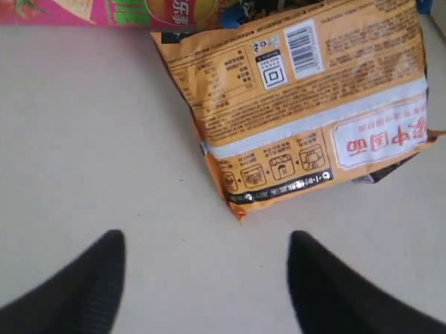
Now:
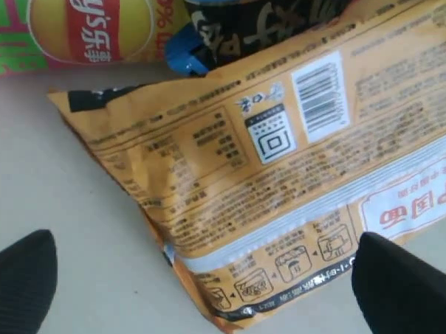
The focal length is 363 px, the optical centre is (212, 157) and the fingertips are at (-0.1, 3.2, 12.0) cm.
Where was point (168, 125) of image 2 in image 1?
[211, 54]
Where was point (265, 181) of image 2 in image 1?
[266, 102]
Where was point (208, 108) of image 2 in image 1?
[234, 46]
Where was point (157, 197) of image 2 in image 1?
[200, 101]
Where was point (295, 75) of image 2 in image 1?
[286, 31]
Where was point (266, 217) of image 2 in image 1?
[265, 126]
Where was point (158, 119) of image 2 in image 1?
[206, 50]
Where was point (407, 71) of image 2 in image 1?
[360, 37]
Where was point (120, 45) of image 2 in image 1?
[195, 13]
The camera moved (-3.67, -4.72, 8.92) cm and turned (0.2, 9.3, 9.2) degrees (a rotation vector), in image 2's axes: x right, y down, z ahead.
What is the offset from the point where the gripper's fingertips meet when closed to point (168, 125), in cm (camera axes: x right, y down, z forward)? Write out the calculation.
In image 1: (211, 54)
Lens distortion: small
Corrected for the turn = (211, 54) rotated by (-0.2, -9.3, -9.2) degrees = (135, 60)
Disparity in y = 60 - 125 = -65 px
Pixels from centre = 60 - 157 = -97 px
Depth = (focal length * move down - pixels from centre * move ahead) / disparity = (363 * (-4.72) - (-97) * 8.92) / (-65) = (-1713.36 - (-865.24)) / (-65) = -848.12 / (-65) = 13.0 cm
Right of the camera = (x - centre x) * depth / focal length = (168 - 212) * 13.0 / 363 = -1.6 cm
Down from the camera = (y - centre y) * depth / focal length = (125 - 157) * 13.0 / 363 = -1.1 cm
Offset = (right, down, depth) - fingertips = (-1.6, -1.1, 13.0) - (-0.1, 3.2, 12.0) = (-1.5, -4.3, 1.0) cm
If I closed now, would that point be between the fingertips? no
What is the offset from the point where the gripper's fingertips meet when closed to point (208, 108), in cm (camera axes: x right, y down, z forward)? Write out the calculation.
In image 1: (234, 46)
Lens distortion: small
Corrected for the turn = (234, 46) rotated by (-0.2, -9.3, -9.2) degrees = (157, 49)
Disparity in y = 49 - 108 = -59 px
Pixels from centre = 49 - 157 = -108 px
Depth = (focal length * move down - pixels from centre * move ahead) / disparity = (363 * (-4.72) - (-108) * 8.92) / (-59) = (-1713.36 - (-963.36)) / (-59) = -750 / (-59) = 12.7 cm
Right of the camera = (x - centre x) * depth / focal length = (208 - 212) * 12.7 / 363 = -0.1 cm
Down from the camera = (y - centre y) * depth / focal length = (108 - 157) * 12.7 / 363 = -1.7 cm
Offset = (right, down, depth) - fingertips = (-0.1, -1.7, 12.7) - (-0.1, 3.2, 12.0) = (0.0, -4.9, 0.7) cm
If I closed now, would that point be between the fingertips? no
